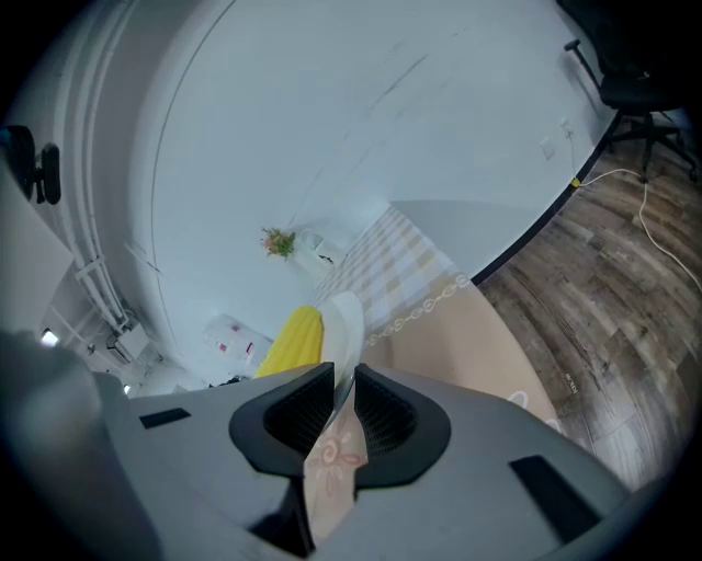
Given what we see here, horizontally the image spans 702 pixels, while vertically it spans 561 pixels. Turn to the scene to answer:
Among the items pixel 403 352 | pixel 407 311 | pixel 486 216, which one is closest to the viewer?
pixel 403 352

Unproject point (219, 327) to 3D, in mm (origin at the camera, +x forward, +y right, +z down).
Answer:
(1203, -1123, 413)

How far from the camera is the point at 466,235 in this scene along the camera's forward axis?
2.270 feet

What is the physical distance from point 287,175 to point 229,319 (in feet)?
4.335

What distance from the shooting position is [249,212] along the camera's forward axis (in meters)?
0.731

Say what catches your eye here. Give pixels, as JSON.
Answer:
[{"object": "plate", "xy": [344, 320]}, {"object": "corn", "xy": [291, 340]}]

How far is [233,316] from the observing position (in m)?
1.257

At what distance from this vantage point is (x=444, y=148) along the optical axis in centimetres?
50.2

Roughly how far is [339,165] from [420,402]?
750 mm

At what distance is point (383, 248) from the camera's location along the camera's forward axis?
1.370 feet

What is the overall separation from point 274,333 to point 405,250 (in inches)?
53.54

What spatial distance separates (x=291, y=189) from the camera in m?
0.663

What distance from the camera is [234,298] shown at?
1.119 m

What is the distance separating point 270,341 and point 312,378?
61.46 inches

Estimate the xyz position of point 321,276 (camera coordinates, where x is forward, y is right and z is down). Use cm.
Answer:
(79.7, -13.1, -1.5)

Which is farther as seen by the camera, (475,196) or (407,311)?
(475,196)

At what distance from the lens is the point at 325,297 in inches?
24.13
